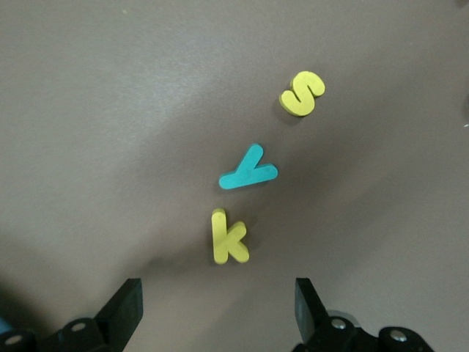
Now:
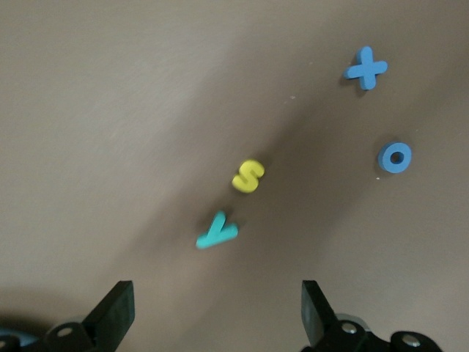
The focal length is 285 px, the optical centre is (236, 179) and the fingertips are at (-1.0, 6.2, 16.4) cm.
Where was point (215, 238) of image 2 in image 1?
[246, 177]
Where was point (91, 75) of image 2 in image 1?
out of view
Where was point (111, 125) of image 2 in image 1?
out of view
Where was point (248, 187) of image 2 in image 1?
[300, 108]
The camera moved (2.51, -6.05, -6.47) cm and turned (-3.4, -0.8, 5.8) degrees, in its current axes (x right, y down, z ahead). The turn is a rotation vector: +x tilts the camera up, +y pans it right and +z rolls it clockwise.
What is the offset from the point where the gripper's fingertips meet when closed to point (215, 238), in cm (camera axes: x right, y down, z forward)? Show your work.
In image 1: (246, 177)
Lens distortion: small
With the camera's turn undone = (246, 177) rotated by (3.4, 0.8, -5.8) degrees = (249, 159)
Disparity in y = 159 - 238 = -79 px
Pixels from centre = 159 - 179 = -20 px
Depth = (focal length * move down - pixels from centre * move ahead) / disparity = (285 * (-6.05) - (-20) * (-6.47)) / (-79) = (-1724.25 - 129.4) / (-79) = -1853.65 / (-79) = 23.5 cm
Right of the camera = (x - centre x) * depth / focal length = (215 - 236) * 23.5 / 285 = -1.7 cm
Down from the camera = (y - centre y) * depth / focal length = (238 - 179) * 23.5 / 285 = 4.9 cm
From the fingertips = (right, down, depth) - fingertips = (-1.7, 4.9, 23.5) - (-1.0, 6.2, 16.4) = (-0.7, -1.3, 7.1) cm
Between the fingers? no
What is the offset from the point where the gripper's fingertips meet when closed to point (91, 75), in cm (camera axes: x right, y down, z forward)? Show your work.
In image 1: out of view, so can't triangulate
Estimated depth: about 20.2 cm
Right of the camera = (x - centre x) * depth / focal length = (91 - 236) * 20.2 / 285 = -10.3 cm
Down from the camera = (y - centre y) * depth / focal length = (75 - 179) * 20.2 / 285 = -7.4 cm
From the fingertips = (right, down, depth) - fingertips = (-10.3, -7.4, 20.2) - (-1.0, 6.2, 16.4) = (-9.3, -13.6, 3.8) cm
Between the fingers? no
